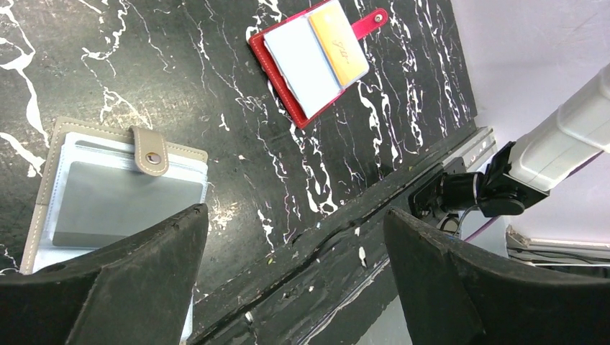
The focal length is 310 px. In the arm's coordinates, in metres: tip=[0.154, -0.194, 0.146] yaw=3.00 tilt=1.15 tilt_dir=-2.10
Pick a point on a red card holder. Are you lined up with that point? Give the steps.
Red card holder: at (375, 18)
Going straight down, the gripper lands at: (187, 213)
Error right in the image ≈ 0.224 m
Error up in the image ≈ 0.256 m
Image right, in the arm's axes = (cos(yaw), sin(yaw)) = (cos(3.00), sin(3.00)) = (-0.990, 0.141)
Image up, in the arm's axes = (-sin(yaw), cos(yaw)) = (-0.141, -0.990)
Move = error right × image right + error up × image up = 0.224 × (-0.990, 0.141) + 0.256 × (-0.141, -0.990) = (-0.258, -0.222) m
Goal = tip + move = (0.154, -0.194) + (-0.258, -0.222) = (-0.104, -0.416) m
Distance to move = √((-0.258)² + (-0.222)²) = 0.340 m
Lined up (within 0.02 m)? 0.340 ≥ 0.02, so no
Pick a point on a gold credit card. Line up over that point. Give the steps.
Gold credit card: at (329, 21)
Going straight down, the gripper lands at: (187, 213)
Error right in the image ≈ 0.145 m
Error up in the image ≈ 0.221 m
Image right, in the arm's axes = (cos(yaw), sin(yaw)) = (cos(3.00), sin(3.00)) = (-0.990, 0.141)
Image up, in the arm's axes = (-sin(yaw), cos(yaw)) = (-0.141, -0.990)
Move = error right × image right + error up × image up = 0.145 × (-0.990, 0.141) + 0.221 × (-0.141, -0.990) = (-0.175, -0.198) m
Goal = tip + move = (0.154, -0.194) + (-0.175, -0.198) = (-0.021, -0.392) m
Distance to move = √((-0.175)² + (-0.198)²) = 0.264 m
Lined up before the move (within 0.02 m)? 0.264 ≥ 0.02, so no
